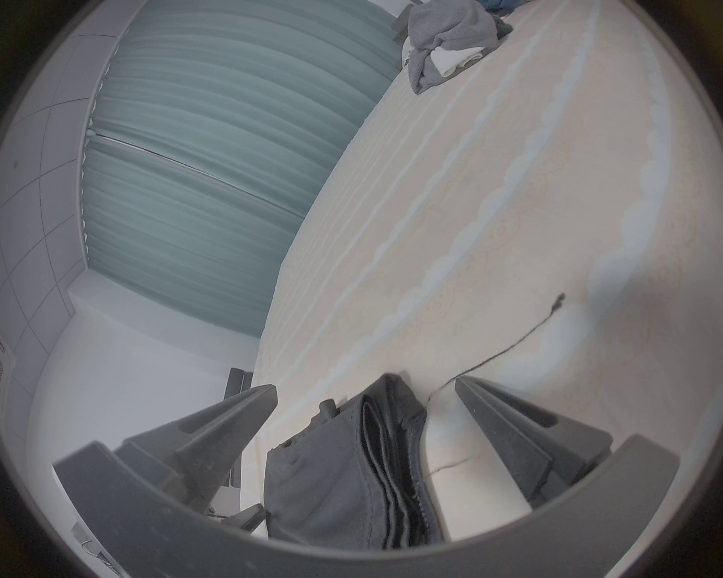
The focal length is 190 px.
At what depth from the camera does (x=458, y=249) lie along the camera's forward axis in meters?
0.111

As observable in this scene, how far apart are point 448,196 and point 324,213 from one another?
51.3cm

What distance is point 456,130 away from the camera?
149mm

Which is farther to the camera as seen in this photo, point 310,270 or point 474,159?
point 310,270

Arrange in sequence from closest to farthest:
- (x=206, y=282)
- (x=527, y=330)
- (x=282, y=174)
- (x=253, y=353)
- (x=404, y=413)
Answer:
(x=527, y=330)
(x=404, y=413)
(x=282, y=174)
(x=206, y=282)
(x=253, y=353)

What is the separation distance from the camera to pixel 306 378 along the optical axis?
0.239 metres

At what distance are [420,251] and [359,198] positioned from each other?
0.732 ft

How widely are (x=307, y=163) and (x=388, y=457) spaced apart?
4.952 ft

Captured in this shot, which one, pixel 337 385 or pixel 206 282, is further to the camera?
pixel 206 282

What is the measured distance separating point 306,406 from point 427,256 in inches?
8.48

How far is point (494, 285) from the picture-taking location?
0.084 meters

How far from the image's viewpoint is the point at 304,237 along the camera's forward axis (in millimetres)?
798

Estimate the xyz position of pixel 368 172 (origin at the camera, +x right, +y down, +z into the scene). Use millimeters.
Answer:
(13, -229, 348)

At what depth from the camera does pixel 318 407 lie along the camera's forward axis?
0.187m

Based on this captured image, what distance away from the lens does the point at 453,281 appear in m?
0.107

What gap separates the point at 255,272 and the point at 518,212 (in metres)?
1.887

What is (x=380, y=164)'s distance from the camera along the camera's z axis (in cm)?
29.8

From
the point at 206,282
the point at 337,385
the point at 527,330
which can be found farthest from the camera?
the point at 206,282

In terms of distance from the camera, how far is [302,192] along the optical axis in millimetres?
1301

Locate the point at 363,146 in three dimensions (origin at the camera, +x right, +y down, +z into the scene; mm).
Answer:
(6, -454, 533)

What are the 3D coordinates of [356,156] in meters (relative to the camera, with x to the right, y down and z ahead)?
(-0.015, -0.419, 0.541)

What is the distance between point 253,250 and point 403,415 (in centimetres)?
174.7

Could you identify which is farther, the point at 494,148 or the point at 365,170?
the point at 365,170
